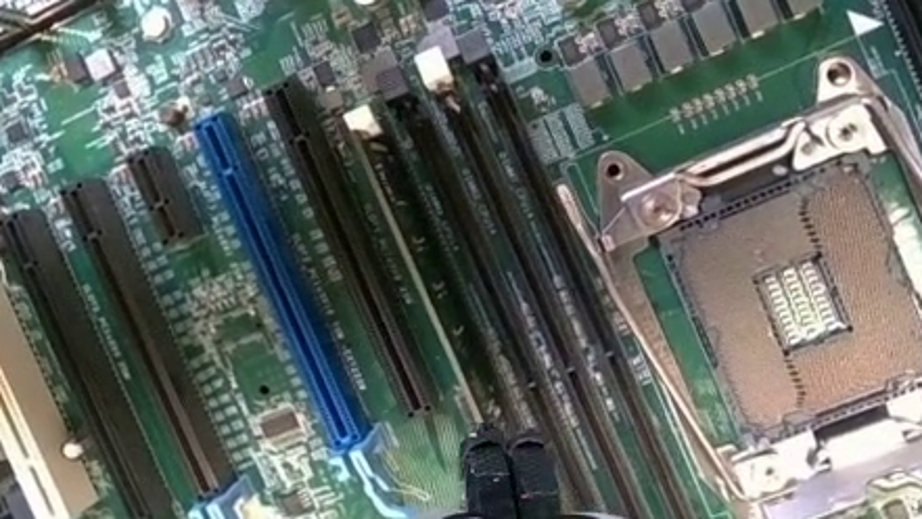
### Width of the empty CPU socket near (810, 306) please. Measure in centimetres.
4.9 centimetres.

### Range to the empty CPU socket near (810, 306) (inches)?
7.8 inches.

